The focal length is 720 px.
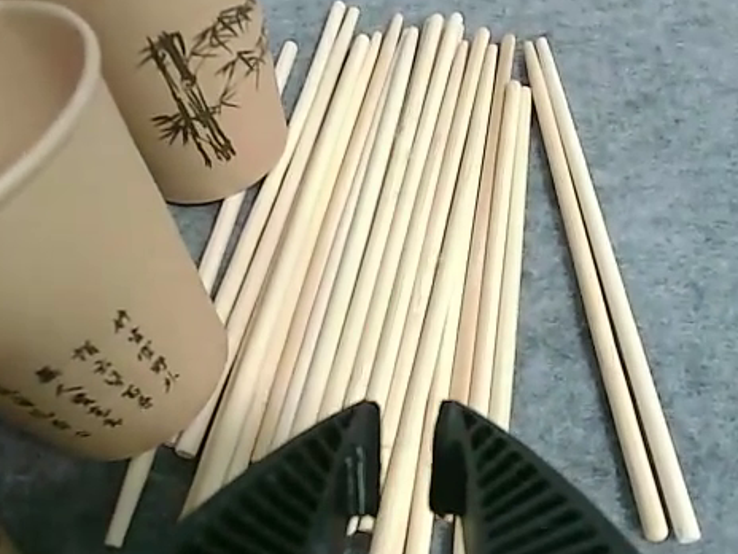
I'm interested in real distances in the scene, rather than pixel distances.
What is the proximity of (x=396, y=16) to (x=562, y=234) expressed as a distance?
120mm

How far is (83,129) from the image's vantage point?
128 millimetres

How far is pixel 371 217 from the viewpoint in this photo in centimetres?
23.2

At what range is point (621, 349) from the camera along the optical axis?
0.656 feet

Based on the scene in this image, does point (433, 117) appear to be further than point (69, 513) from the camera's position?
Yes

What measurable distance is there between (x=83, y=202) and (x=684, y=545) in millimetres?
154

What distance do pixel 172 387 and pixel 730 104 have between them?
218 millimetres

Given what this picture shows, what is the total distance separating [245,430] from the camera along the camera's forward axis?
18.9 centimetres

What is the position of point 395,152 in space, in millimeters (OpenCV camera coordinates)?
(9, -43, 247)

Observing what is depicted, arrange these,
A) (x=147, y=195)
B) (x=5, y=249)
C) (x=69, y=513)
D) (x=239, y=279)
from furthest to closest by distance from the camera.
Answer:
(x=239, y=279) > (x=69, y=513) > (x=147, y=195) > (x=5, y=249)

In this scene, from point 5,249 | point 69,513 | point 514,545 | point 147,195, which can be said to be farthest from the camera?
point 69,513

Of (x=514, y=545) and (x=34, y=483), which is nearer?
(x=514, y=545)

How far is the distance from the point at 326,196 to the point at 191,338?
0.258 feet

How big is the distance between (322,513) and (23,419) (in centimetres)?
8.9

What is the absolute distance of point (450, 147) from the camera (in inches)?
9.70

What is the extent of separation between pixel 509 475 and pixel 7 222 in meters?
0.09

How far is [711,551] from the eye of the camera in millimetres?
168

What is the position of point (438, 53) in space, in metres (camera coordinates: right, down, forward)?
(0.026, -0.085, 0.273)

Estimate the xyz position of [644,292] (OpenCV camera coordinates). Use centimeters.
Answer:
(8.4, 0.5, 21.2)

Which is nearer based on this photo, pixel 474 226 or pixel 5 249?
pixel 5 249

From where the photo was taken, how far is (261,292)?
0.717 feet

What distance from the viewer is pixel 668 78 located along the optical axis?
10.49 inches

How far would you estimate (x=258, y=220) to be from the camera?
0.23 metres
